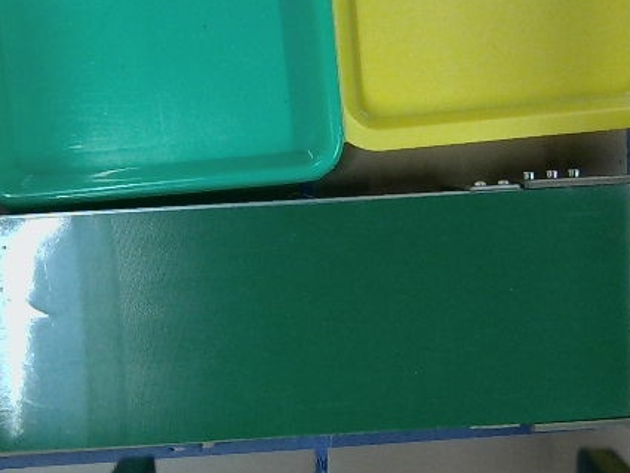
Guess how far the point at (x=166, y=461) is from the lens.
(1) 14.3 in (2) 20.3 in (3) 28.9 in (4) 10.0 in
(2) 20.3 in
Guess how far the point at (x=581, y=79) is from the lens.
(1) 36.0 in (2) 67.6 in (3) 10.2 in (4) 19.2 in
(4) 19.2 in
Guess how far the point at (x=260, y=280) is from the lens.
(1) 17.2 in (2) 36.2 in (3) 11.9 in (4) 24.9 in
(1) 17.2 in
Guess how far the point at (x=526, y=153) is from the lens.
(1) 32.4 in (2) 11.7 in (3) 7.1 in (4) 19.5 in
(4) 19.5 in
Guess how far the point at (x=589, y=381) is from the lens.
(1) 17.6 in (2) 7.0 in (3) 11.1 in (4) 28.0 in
(1) 17.6 in
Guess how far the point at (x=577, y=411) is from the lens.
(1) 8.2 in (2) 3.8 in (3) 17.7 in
(3) 17.7 in
